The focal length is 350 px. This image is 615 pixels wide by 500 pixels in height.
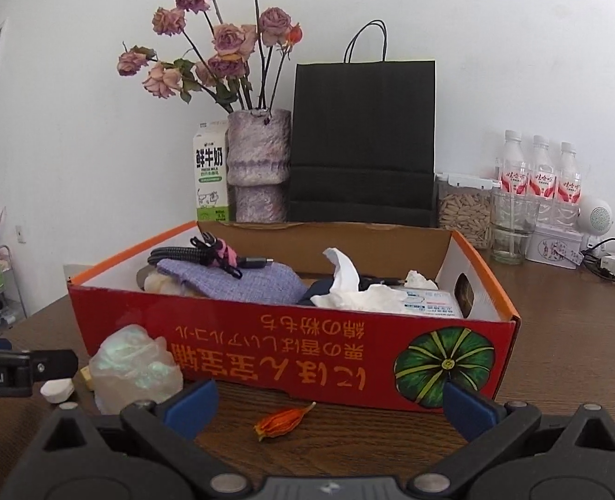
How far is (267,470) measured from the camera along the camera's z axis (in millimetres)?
156

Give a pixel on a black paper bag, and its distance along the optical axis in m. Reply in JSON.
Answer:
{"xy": [363, 141], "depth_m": 0.575}

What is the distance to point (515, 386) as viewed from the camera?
0.683 ft

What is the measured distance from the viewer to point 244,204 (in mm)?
682

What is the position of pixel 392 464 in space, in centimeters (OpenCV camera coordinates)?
(4.5, 11.4, 15.5)

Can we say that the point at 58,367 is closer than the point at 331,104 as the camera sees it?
Yes

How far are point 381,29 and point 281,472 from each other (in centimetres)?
71.4

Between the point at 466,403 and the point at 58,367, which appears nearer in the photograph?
the point at 466,403

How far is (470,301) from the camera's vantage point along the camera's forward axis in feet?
0.852

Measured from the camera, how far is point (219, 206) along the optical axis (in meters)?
0.713

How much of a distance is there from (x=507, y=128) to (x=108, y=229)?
1102 millimetres

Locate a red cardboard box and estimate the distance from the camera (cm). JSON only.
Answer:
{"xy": [285, 358], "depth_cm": 20.0}

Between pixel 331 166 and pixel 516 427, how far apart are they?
1.877ft

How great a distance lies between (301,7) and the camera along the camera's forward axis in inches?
24.72

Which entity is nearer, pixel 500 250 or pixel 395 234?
pixel 395 234

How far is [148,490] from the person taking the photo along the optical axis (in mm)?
45

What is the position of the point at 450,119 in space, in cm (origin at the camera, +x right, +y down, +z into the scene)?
(27.3, -26.7, 60.9)

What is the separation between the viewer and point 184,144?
806 millimetres

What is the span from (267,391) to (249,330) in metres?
0.054
